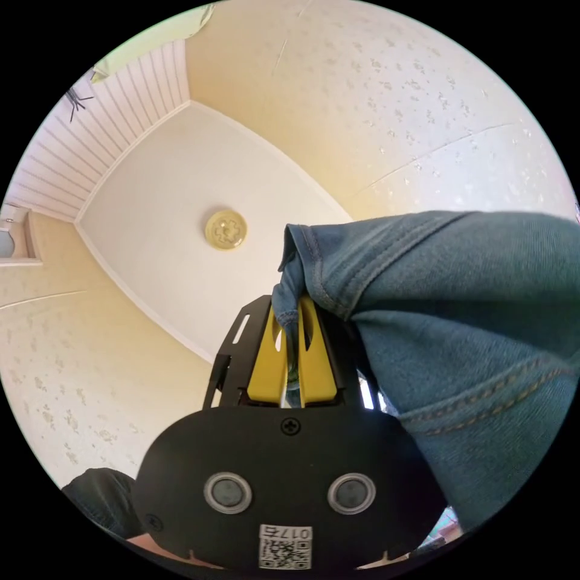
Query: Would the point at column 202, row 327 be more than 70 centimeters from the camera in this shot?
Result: Yes
